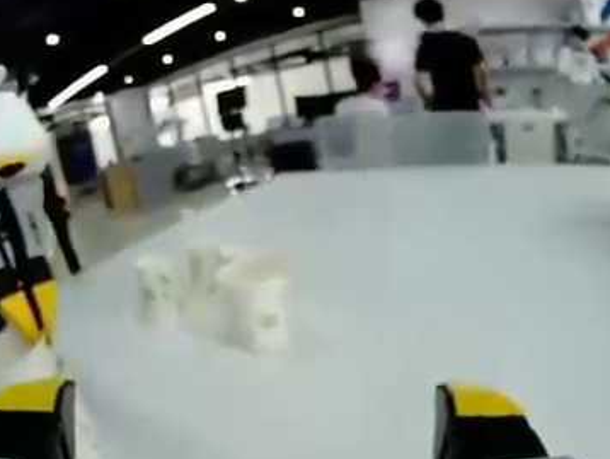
Of pixel [235, 115] and pixel [143, 290], which has the smaller depth?
(A) pixel [143, 290] (B) pixel [235, 115]
=> A
Which one's nearer, pixel [542, 232] or pixel [242, 41]?
(A) pixel [542, 232] (B) pixel [242, 41]
=> A
Find the distance between pixel [527, 67] and the camera.
(A) 3.76 m (B) 0.90 m (C) 1.84 m
=> A
closer one? pixel [258, 238] / pixel [69, 130]
(A) pixel [69, 130] (B) pixel [258, 238]
=> B
